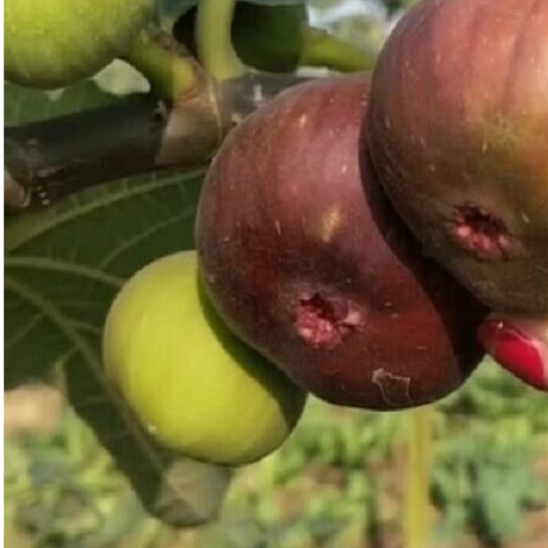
camera-to-ripe purple fig at pixel (531,137) distance (inches): 15
farther one between pixel (62,261) and pixel (431,355): pixel (62,261)
estimated depth of the unripe green fig at pixel (192,370) (inches): 17
